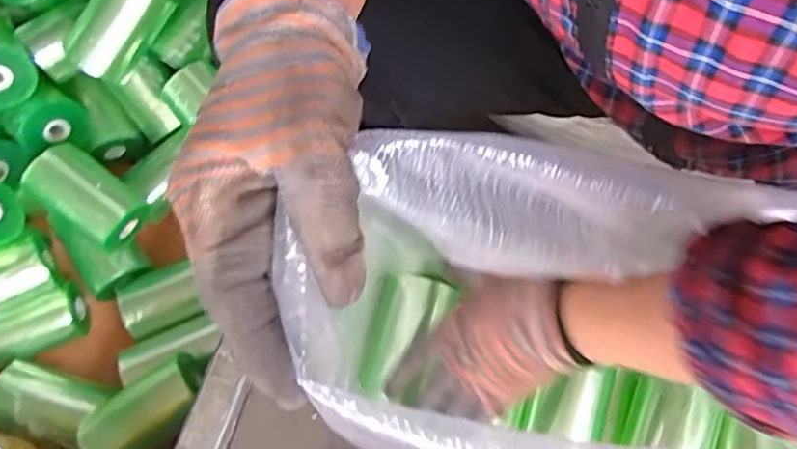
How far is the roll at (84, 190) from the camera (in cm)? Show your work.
Edges: (35, 157), (130, 237)
Physical size ~ 12.5 cm
Apparent size = sqrt((130 - 35)**2 + (237 - 157)**2) = 124 px
Focal length ~ 600 px
Distance = focal length * physical size / apparent size = 600 * 12.5 / 124 = 60.5 cm
